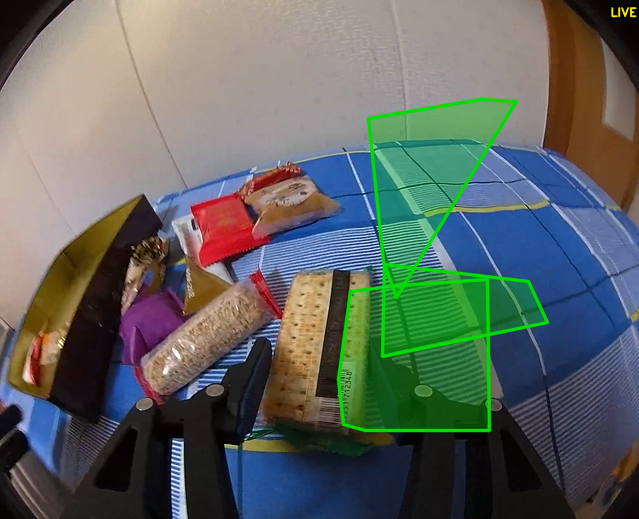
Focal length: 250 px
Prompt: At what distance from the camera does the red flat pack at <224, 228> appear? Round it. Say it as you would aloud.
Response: Twenty centimetres

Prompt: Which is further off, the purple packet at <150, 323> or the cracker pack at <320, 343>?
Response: The purple packet

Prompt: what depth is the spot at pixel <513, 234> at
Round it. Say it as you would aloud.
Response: Sixteen centimetres

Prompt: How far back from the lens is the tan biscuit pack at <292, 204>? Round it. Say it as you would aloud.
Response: Nineteen centimetres

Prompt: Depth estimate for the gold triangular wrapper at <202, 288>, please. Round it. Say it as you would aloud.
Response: Sixteen centimetres

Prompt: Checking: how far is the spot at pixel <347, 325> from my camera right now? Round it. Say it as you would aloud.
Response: Twelve centimetres

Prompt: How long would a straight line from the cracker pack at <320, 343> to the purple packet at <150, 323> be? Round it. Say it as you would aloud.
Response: Twelve centimetres

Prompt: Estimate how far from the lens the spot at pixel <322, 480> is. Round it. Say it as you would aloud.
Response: Nine centimetres

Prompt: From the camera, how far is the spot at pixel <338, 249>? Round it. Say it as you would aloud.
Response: Eighteen centimetres

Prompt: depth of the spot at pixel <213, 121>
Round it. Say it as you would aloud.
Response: Thirty centimetres

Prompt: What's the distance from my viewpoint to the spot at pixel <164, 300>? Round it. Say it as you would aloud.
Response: Sixteen centimetres

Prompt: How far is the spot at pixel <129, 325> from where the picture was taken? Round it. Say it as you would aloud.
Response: Fourteen centimetres

